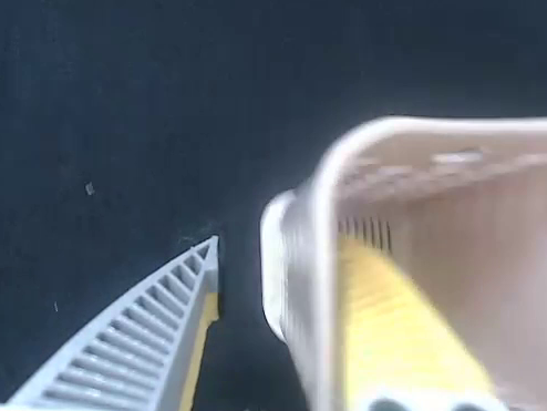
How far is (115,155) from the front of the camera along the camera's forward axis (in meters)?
0.247

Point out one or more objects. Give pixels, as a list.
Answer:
- basket [511, 253]

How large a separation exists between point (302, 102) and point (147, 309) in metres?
0.172

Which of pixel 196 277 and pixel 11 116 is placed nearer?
pixel 196 277

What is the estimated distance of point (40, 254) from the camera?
238 mm

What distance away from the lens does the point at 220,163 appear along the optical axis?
249 mm

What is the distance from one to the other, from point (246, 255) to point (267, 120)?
0.069 meters

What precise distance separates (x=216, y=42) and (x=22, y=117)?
103 millimetres

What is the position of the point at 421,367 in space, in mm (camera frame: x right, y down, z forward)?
(24, 27, 85)

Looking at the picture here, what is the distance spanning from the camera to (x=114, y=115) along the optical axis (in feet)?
0.819

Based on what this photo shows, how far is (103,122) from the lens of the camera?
9.80 inches

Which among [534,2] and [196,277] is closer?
[196,277]

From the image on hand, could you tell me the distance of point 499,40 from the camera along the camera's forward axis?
10.58 inches

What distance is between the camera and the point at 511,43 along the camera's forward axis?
0.881 feet

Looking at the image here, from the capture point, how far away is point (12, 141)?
0.247m

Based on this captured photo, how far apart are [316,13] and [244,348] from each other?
6.86 inches

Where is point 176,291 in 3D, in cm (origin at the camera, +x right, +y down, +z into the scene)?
(-2.2, 1.9, 11.5)

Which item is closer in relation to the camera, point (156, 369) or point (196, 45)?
point (156, 369)
